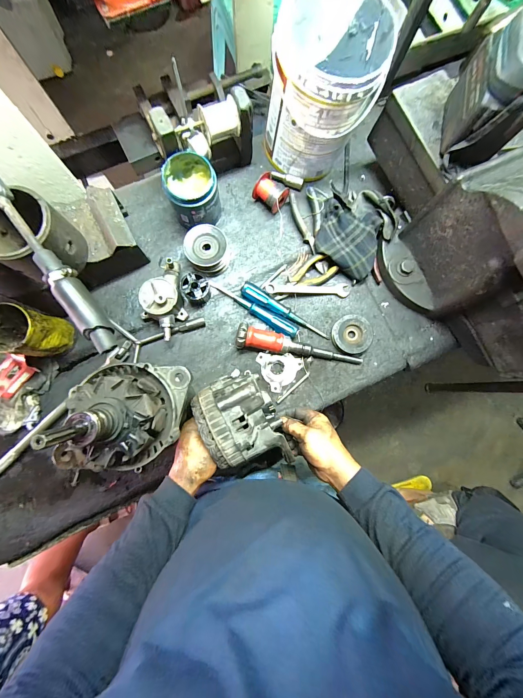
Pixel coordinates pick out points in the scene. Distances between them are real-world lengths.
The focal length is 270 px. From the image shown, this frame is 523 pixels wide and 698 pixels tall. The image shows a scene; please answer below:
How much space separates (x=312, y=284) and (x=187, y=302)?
0.828ft

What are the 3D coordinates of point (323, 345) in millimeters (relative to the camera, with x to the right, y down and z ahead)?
(125, -6, 538)

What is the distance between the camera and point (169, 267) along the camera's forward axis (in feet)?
1.643

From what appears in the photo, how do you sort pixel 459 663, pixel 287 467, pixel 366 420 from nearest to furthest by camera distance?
pixel 459 663 < pixel 287 467 < pixel 366 420

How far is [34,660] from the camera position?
0.263 meters

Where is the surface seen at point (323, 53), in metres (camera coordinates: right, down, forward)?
(0.110, -0.526, 0.480)

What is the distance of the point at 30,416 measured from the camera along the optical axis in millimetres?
486

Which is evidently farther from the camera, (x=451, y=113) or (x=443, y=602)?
(x=451, y=113)

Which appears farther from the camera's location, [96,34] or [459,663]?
[96,34]

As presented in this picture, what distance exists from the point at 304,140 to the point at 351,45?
0.165m

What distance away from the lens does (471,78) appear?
1.219 ft

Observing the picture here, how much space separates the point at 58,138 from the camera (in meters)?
0.781

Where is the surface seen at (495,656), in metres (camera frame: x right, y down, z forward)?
(0.220, 0.289, 0.253)

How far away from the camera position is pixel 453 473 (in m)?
1.333

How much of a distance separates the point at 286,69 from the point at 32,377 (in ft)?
2.136

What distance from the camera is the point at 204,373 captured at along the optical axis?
0.525m

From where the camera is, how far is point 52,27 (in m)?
1.363

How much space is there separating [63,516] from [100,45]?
2.333 m

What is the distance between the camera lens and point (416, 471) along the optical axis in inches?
52.18

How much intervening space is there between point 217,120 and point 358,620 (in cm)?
64.6

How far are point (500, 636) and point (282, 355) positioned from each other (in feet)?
1.391

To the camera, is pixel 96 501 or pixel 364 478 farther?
pixel 96 501

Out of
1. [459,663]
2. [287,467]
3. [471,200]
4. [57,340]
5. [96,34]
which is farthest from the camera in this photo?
[96,34]
